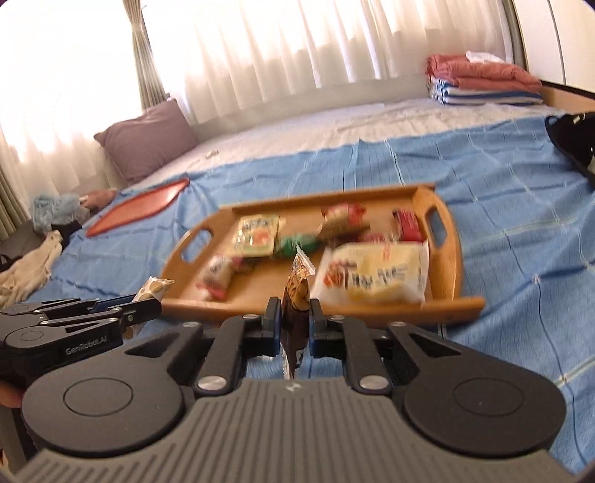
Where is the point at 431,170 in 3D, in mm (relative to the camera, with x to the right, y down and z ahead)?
(263, -129, 477)

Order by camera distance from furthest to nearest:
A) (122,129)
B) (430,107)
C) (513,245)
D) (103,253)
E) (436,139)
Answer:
(122,129)
(430,107)
(436,139)
(103,253)
(513,245)

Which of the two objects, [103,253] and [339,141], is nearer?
[103,253]

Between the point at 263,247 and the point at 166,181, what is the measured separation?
2.409 feet

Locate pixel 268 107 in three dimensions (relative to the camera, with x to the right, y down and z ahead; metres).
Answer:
(-0.165, -0.804, 1.577)

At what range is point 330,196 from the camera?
1.435 ft

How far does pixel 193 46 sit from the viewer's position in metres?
1.40

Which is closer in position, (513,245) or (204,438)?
(204,438)

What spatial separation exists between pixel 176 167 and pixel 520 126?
4.695ft

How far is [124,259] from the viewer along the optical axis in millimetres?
481

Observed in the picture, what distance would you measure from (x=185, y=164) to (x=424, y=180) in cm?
113.2

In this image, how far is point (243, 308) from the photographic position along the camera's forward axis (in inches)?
10.25

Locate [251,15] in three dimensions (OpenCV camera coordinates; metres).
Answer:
(-0.257, -1.316, 1.235)

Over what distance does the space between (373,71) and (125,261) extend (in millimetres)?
1489

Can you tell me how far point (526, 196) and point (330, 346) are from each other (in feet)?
1.39

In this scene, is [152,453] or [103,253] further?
[103,253]

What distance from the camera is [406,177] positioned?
0.47 metres

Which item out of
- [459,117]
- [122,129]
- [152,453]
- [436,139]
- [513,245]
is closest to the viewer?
[152,453]

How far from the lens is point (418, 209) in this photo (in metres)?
0.35

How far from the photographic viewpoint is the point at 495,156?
1.487 ft

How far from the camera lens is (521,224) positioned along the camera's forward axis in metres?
0.27

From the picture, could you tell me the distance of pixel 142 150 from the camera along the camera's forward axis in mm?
1338

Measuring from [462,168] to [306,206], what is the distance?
30.9cm
